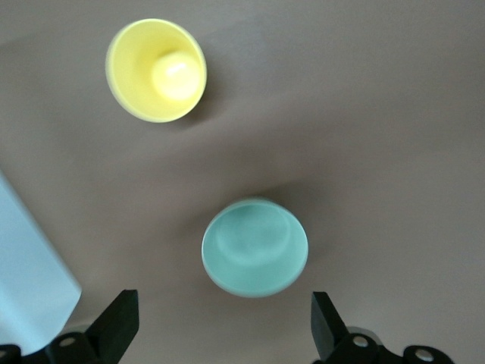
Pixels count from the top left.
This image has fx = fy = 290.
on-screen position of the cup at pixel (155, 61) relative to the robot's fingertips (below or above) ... Above.
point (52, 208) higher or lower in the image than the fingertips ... Higher.
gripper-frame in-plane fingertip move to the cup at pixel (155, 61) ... Left by 0.08 m, up by 0.17 m.
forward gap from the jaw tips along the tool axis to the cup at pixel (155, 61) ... 0.14 m.
